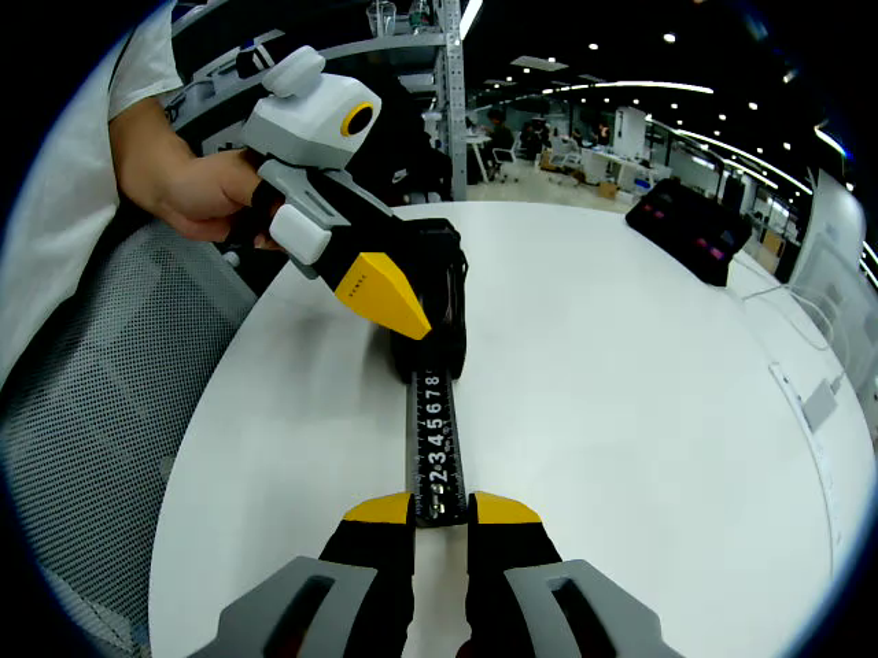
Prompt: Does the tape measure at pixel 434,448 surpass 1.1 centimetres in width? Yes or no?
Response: Yes.

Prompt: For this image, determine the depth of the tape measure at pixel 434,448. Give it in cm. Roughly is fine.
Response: 13

